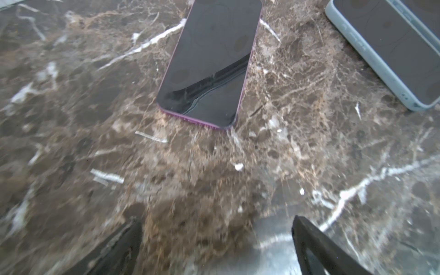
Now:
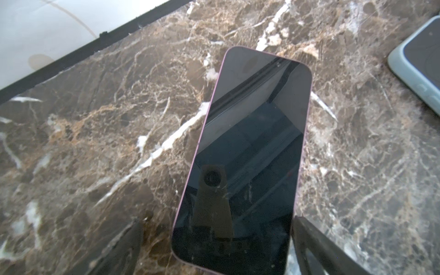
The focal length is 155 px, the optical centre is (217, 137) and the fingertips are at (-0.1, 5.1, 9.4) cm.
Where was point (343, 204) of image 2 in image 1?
[276, 92]
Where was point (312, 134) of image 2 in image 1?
[261, 48]
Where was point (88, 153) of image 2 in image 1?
[95, 38]
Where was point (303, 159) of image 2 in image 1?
[251, 62]
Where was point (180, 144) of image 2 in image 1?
[163, 41]
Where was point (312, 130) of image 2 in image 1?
[261, 46]
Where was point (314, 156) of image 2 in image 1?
[260, 62]
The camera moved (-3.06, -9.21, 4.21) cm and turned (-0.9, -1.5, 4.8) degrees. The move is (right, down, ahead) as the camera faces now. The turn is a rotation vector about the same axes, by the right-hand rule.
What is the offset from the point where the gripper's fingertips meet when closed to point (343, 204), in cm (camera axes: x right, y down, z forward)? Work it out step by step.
Match in image 1: (276, 92)
Lens distortion: small
Corrected for the turn = (276, 92) rotated by (0.9, 1.5, -4.8) degrees = (277, 84)
Parallax in y = 84 − 204 = -120 px
Pixels from centre = 84 − 137 = -53 px
Depth = (focal length × move down − pixels from centre × move ahead) ÷ parallax = (155 × (-9.21) − (-53) × 4.21) ÷ (-120) = (-1427.55 − (-223.13)) ÷ (-120) = -1204.42 ÷ (-120) = 10.0 cm
Right of the camera ≈ 8.2 cm
Down from the camera ≈ 4.1 cm
From the fingertips = (right, down, depth) − fingertips = (8.2, 4.1, 10.0) − (-0.1, 5.1, 9.4) = (8.3, -1.0, 0.6) cm
Would closing now pinch that exact spot? no
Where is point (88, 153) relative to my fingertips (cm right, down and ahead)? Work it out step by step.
Match in image 1: (95, 38)
Lens distortion: small, but non-square pixels can throw off triangulation
Estimated depth ≈ 10.8 cm
Right of the camera = (x − centre x) × depth ÷ focal length = (88 − 217) × 10.8 ÷ 155 = -9.0 cm
Down from the camera = (y − centre y) × depth ÷ focal length = (153 − 137) × 10.8 ÷ 155 = 1.1 cm
From the fingertips = (right, down, depth) − fingertips = (-9.0, 1.1, 10.8) − (-0.1, 5.1, 9.4) = (-8.9, -4.0, 1.4) cm
Would closing now pinch that exact spot? no
